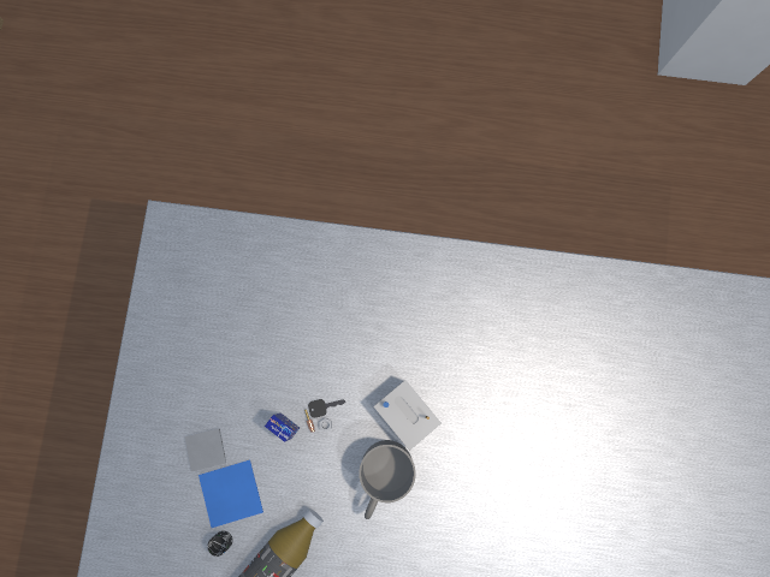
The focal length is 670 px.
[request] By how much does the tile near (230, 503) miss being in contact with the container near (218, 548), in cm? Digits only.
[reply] 1
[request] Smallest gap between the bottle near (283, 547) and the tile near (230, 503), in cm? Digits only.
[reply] 4
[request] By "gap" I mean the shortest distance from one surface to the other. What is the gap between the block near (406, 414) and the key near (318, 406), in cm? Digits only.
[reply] 5
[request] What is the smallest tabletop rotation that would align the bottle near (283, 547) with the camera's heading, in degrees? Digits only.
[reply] 41
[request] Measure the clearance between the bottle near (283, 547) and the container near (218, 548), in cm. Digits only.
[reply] 4
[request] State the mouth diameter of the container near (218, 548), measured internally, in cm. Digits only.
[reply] 3
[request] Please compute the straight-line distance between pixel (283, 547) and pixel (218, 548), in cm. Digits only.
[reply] 12
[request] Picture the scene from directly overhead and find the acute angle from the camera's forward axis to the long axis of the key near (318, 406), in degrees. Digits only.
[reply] 77
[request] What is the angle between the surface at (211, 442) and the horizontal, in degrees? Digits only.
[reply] 0
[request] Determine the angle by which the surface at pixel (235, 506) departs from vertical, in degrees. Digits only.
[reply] 90
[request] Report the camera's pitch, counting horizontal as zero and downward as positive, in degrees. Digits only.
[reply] 81
